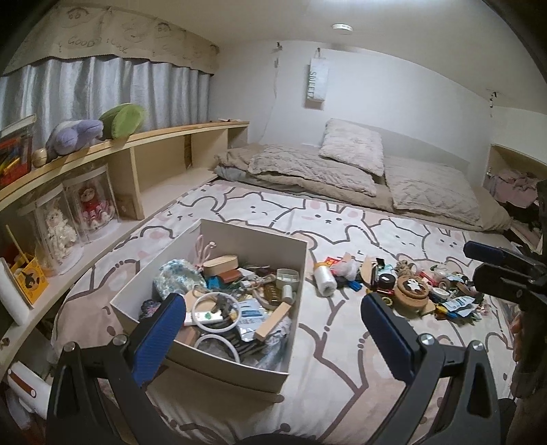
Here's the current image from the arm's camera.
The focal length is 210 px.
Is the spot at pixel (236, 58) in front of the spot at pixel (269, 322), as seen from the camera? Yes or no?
No
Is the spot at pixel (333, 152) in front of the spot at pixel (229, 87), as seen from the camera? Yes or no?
Yes
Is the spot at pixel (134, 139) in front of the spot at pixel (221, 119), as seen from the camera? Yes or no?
Yes
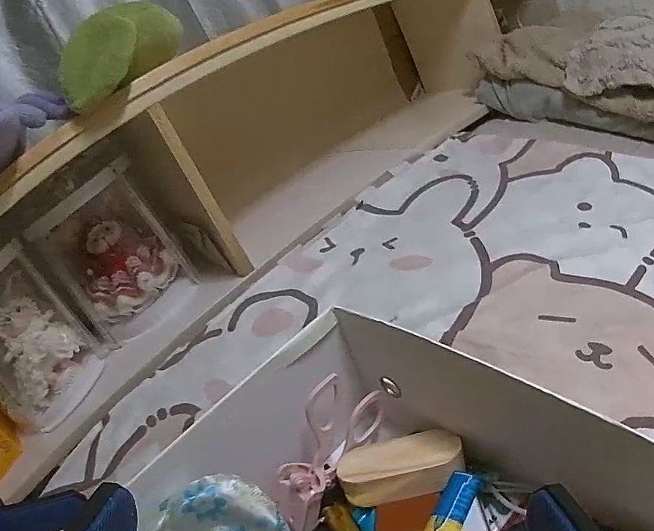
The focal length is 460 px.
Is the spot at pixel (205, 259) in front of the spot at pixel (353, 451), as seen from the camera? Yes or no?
No
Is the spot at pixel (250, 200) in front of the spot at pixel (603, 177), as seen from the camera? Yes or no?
No
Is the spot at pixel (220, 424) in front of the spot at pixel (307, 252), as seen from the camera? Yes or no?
Yes
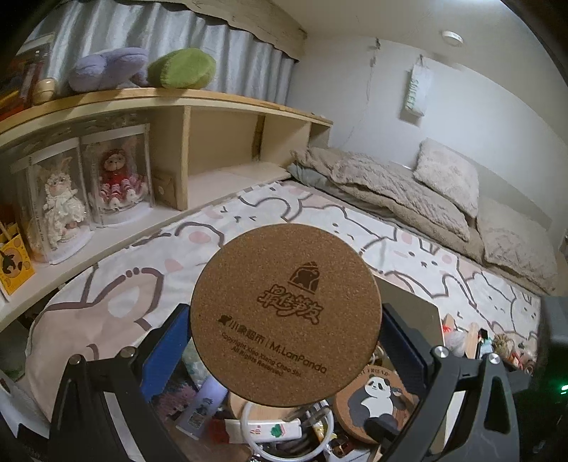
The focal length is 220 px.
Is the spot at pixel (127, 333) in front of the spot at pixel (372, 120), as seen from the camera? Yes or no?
Yes
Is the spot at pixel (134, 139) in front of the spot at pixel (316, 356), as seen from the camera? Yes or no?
No
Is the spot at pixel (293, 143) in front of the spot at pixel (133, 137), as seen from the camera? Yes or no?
No
